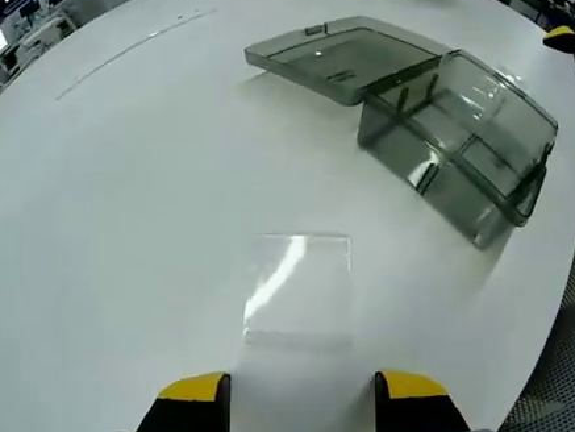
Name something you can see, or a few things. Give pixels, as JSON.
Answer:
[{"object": "short clear divider", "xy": [298, 285]}]

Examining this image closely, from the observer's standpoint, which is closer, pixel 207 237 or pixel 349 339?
pixel 349 339

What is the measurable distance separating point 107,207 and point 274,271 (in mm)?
129

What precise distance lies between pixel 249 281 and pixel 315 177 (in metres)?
0.075

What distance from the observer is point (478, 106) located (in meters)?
0.209

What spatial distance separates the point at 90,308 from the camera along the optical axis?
0.431 feet

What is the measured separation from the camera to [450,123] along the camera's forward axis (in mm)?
198

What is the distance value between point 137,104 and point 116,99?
0.044 meters

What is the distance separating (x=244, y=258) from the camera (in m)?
0.145

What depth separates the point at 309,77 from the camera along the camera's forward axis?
6.77 inches

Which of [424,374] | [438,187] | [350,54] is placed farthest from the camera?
[350,54]

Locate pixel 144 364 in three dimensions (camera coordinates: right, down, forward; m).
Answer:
(-0.077, 0.075, 0.117)

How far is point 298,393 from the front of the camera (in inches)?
4.33

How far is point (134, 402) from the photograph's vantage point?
0.347 ft

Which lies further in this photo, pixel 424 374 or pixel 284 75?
pixel 284 75

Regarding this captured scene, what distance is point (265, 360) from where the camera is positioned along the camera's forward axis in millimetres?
118

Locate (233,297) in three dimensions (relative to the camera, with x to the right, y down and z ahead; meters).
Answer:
(-0.028, 0.040, 0.135)

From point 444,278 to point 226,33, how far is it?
13.95 inches
